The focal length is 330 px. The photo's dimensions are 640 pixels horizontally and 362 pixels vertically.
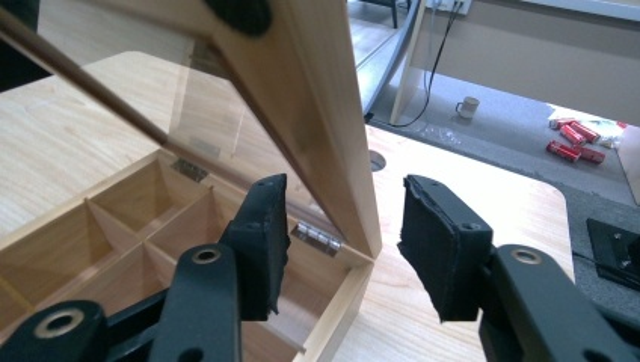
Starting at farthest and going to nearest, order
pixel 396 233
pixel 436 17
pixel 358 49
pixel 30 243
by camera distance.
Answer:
pixel 358 49, pixel 436 17, pixel 396 233, pixel 30 243

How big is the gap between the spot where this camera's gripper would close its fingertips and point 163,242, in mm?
196

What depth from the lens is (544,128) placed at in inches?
74.65

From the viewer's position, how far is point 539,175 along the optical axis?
5.099 feet

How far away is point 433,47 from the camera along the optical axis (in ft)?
4.757

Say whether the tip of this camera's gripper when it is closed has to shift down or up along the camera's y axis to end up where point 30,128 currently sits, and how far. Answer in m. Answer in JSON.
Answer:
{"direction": "up", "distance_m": 0.077}

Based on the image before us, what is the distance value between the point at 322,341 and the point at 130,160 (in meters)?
0.344

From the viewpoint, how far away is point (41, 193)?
0.359 meters

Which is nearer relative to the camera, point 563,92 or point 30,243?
point 30,243

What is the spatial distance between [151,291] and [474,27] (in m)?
1.510

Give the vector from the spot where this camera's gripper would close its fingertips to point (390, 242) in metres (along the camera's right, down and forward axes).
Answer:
(0.066, 0.058, 0.233)

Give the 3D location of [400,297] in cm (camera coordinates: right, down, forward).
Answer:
(7.4, 10.7, 29.9)

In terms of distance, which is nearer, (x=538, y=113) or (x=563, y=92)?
(x=563, y=92)

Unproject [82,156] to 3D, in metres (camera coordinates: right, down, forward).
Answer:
(-0.298, -0.031, 0.410)

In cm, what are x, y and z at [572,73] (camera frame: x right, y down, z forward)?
(102.3, -43.4, 131.2)

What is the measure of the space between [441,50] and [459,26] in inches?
4.47

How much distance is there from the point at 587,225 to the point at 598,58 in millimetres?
656

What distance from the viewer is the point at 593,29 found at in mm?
1206

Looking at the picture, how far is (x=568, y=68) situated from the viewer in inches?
51.52

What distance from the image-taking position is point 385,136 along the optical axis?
49.8 cm

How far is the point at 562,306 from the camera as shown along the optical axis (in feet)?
0.179

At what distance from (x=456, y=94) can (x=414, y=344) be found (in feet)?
7.052

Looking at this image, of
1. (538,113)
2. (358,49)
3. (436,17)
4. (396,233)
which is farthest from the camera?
(358,49)

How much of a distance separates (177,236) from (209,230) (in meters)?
0.038

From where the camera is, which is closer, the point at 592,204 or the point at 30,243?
the point at 30,243

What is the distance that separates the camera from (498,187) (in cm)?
42.7

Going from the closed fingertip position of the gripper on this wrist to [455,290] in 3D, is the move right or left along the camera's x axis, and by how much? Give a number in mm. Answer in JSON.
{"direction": "right", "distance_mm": 22}
